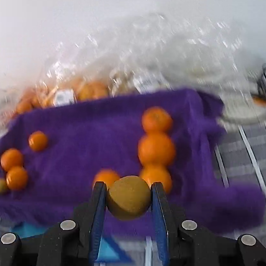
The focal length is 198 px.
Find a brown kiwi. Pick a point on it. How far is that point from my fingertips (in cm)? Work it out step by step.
Where the fingertips would meet: pixel (129, 191), depth ≈ 12.9 cm
Brown kiwi: pixel (128, 202), depth ≈ 10.5 cm
Forward = object depth - fingertip depth = 10.5 - 12.9 = -2.4 cm
Right of the fingertips ≈ -0.1 cm
Down from the fingertips ≈ -0.1 cm
Total distance = √(forward² + right² + down²) = √((-2.4)² + (-0.1)² + (-0.1)²) = 2.4 cm
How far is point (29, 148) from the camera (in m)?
0.319
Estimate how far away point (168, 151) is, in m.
0.208
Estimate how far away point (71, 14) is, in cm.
37.4
